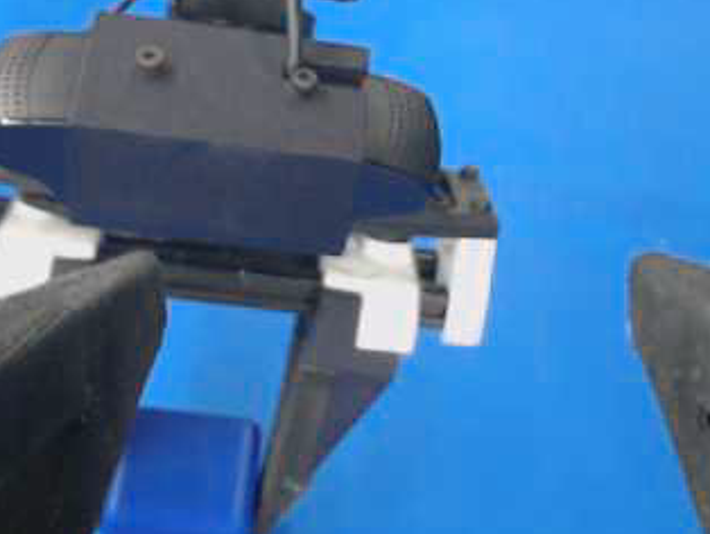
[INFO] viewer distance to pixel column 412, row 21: 66.0 centimetres
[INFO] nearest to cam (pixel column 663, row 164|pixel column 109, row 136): pixel column 109, row 136
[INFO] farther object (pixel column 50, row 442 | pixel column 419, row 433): pixel column 419, row 433
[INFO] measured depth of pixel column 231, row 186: 30.0 centimetres
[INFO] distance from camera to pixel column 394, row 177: 30.7 centimetres
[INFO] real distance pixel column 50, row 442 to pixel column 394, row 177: 18.5 centimetres
